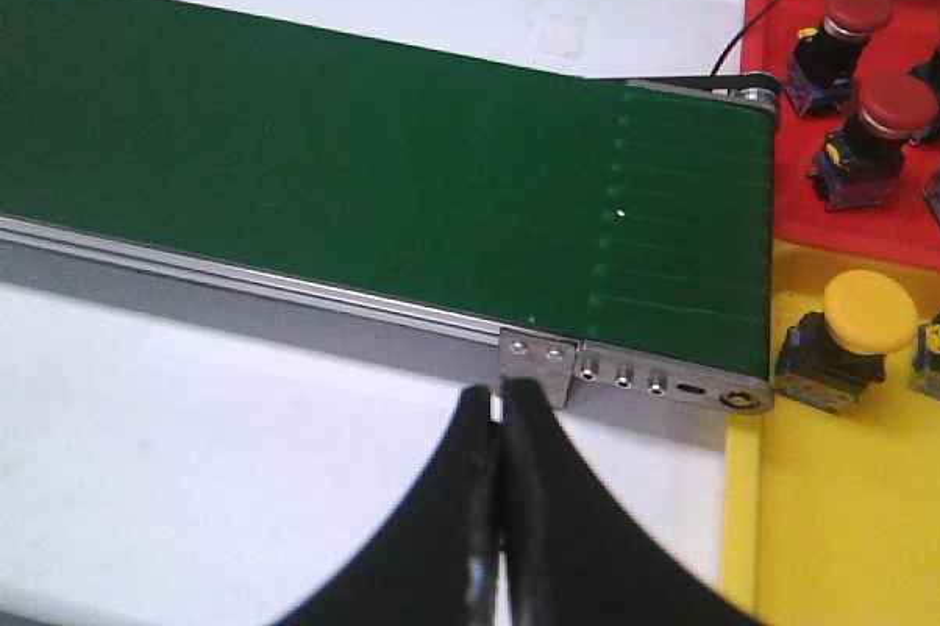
If a level laser beam moves upward across the image from its bottom, which of the red button seen at column 859, row 8 or the yellow button seen at column 868, row 309 does it cross first?
A. the red button
B. the yellow button
B
With pixel columns counted from the left edge, is the yellow button seen at column 868, row 309's column minus the centre column negative or positive?
A. positive
B. negative
A
